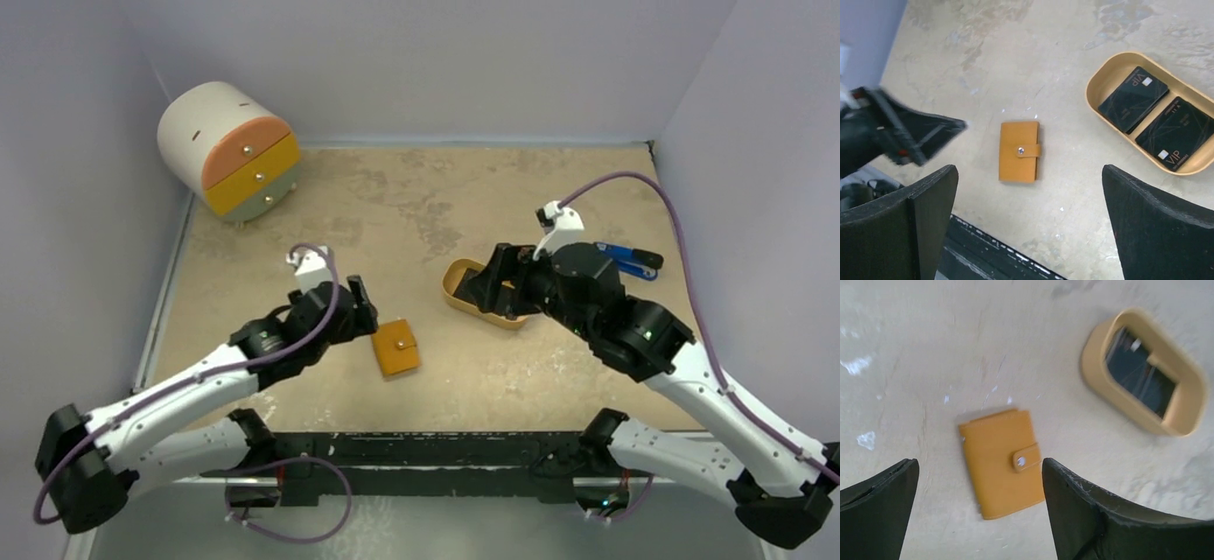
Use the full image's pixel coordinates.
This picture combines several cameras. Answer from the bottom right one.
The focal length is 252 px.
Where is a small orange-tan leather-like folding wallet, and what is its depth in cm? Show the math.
Location: (1001, 462)
Edge pixels: (991, 414), (1018, 510)
Size in the image = sqrt((1018 - 991)^2 + (510 - 414)^2) = 100 px
Real size ≈ 10.6 cm
Depth = focal length * real size / size in the image = 252 * 10.6 / 100 = 26.7 cm
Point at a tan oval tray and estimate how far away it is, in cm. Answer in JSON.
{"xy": [1092, 356], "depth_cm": 29.2}
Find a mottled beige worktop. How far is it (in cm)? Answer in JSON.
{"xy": [887, 367], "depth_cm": 24.0}
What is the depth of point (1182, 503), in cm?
39.1
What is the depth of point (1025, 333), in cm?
29.1
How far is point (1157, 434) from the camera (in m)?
0.369
